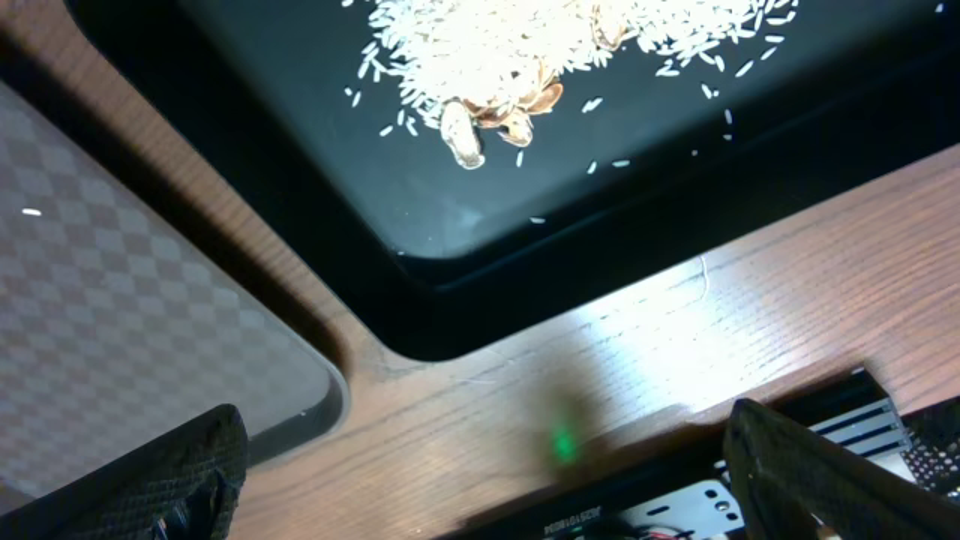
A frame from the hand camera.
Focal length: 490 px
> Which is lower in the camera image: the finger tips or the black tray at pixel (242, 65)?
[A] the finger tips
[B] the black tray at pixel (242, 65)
A
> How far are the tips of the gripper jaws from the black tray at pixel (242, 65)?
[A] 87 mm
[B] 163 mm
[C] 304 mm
B
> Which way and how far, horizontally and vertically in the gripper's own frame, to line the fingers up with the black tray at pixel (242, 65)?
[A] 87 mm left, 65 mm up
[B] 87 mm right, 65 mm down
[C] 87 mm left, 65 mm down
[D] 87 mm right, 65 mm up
A
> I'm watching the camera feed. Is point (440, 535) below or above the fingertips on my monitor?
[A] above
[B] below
B
